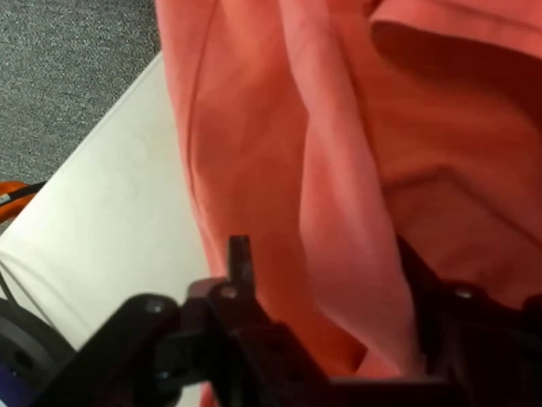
farther target (the surface at column 540, row 106, the surface at column 219, row 156): The surface at column 219, row 156.
sensor-to-surface at column 251, row 170 distance: 182 millimeters.
range to the shirt at column 435, row 133: 161 millimeters.
more remote of the surface at column 88, row 195 and the surface at column 526, row 306: The surface at column 88, row 195.
the surface at column 37, row 319-the surface at column 373, row 102 closer to camera: The surface at column 373, row 102.
direct distance the surface at column 219, row 156–the shirt at column 435, row 133: 73 millimeters.
